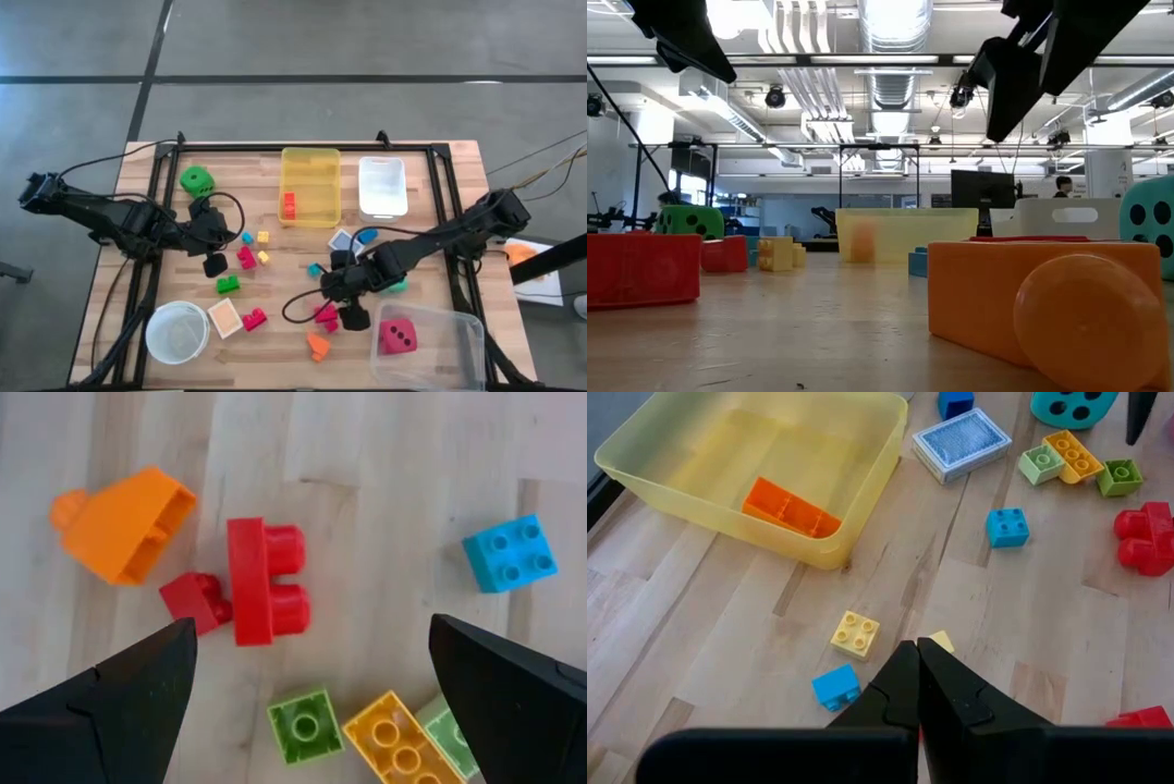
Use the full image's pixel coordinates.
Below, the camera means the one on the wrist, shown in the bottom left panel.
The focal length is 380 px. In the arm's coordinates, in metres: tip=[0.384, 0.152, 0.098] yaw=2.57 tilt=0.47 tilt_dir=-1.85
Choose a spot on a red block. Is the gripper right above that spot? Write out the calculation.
Red block: pixel (265, 584)
Spot straight below the gripper: (332, 623)
Offset right in the image ≈ -0.032 m
Offset up in the image ≈ 0.020 m
Image right, in the arm's axes = (cos(yaw), sin(yaw)) = (cos(2.57), sin(2.57)) = (-0.841, 0.541)
Image up, in the arm's axes = (-sin(yaw), cos(yaw)) = (-0.541, -0.841)
Move = offset right × image right + offset up × image up = -0.032 × (-0.841, 0.541) + 0.020 × (-0.541, -0.841) = (0.016, -0.034) m
New position = tip + move = (0.384, 0.152) + (0.016, -0.034) = (0.400, 0.118) m
Length of the move = √(0.016² + (-0.034)²) = 0.038 m
Lined up (within 0.02 m)? 0.038 ≥ 0.02, so no
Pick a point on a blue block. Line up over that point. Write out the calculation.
Blue block: pixel (508, 552)
Spot straight below the gripper: (332, 623)
Offset right in the image ≈ 0.088 m
Offset up in the image ≈ 0.037 m
Image right, in the arm's axes = (cos(yaw), sin(yaw)) = (cos(2.57), sin(2.57)) = (-0.841, 0.541)
Image up, in the arm's axes = (-sin(yaw), cos(yaw)) = (-0.541, -0.841)
Move = offset right × image right + offset up × image up = 0.088 × (-0.841, 0.541) + 0.037 × (-0.541, -0.841) = (-0.094, 0.016) m
New position = tip + move = (0.384, 0.152) + (-0.094, 0.016) = (0.290, 0.168) m
Length of the move = √((-0.094)² + 0.016²) = 0.095 m
Lined up to begin with (within 0.02 m)? 0.095 ≥ 0.02, so no
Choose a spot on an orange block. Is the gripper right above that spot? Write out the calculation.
Orange block: pixel (126, 523)
Spot straight below the gripper: (332, 623)
Offset right in the image ≈ -0.104 m
Offset up in the image ≈ 0.051 m
Image right, in the arm's axes = (cos(yaw), sin(yaw)) = (cos(2.57), sin(2.57)) = (-0.841, 0.541)
Image up, in the arm's axes = (-sin(yaw), cos(yaw)) = (-0.541, -0.841)
Move = offset right × image right + offset up × image up = -0.104 × (-0.841, 0.541) + 0.051 × (-0.541, -0.841) = (0.060, -0.099) m
New position = tip + move = (0.384, 0.152) + (0.060, -0.099) = (0.444, 0.053) m
Length of the move = √(0.060² + (-0.099)²) = 0.116 m
Lined up (within 0.02 m)? 0.116 ≥ 0.02, so no
